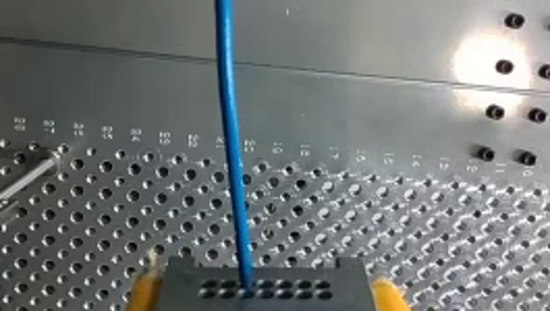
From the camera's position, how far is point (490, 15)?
1.407ft

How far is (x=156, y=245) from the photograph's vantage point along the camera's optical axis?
1.502 ft

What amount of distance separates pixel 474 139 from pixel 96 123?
265 mm

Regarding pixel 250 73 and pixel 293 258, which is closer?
pixel 250 73

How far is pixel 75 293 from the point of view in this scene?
46.5 centimetres

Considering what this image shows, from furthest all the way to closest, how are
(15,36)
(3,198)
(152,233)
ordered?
(152,233), (15,36), (3,198)

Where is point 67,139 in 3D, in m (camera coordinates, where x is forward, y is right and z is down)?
(0.437, -0.145, -0.011)

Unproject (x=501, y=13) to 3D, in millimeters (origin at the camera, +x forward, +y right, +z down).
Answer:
(429, 150, -93)

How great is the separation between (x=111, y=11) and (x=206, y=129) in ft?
0.326

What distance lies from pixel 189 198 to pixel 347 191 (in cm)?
11.5

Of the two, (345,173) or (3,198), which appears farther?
(345,173)

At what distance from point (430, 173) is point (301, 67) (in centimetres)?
12.0

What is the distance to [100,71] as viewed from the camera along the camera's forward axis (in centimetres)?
42.8

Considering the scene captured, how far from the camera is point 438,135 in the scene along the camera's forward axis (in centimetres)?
44.6

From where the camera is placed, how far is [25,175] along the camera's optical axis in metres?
0.390

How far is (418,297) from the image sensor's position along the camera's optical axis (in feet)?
1.561

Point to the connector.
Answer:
(268, 303)

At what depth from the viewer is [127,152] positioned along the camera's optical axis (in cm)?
44.0
